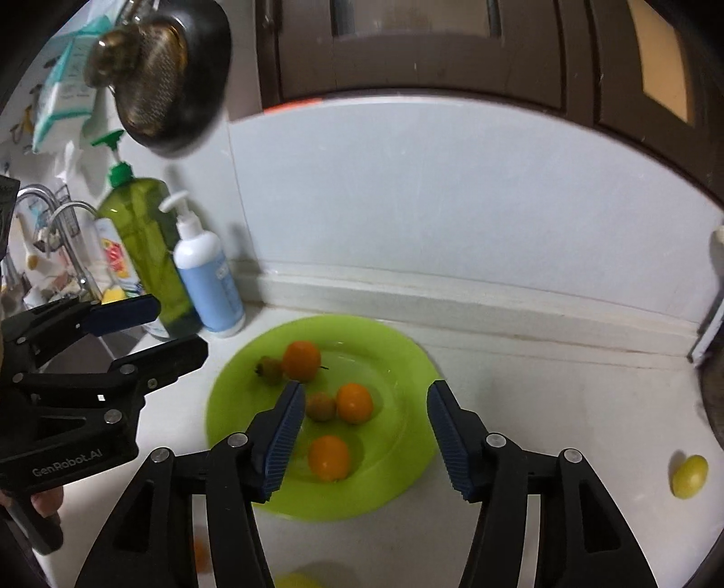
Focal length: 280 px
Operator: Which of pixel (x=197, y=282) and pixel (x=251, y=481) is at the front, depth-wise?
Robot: Pixel (x=251, y=481)
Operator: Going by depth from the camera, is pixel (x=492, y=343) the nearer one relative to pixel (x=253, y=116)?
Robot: No
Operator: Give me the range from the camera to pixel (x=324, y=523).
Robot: 167 mm
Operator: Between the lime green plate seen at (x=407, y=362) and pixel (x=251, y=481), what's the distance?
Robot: 220 mm
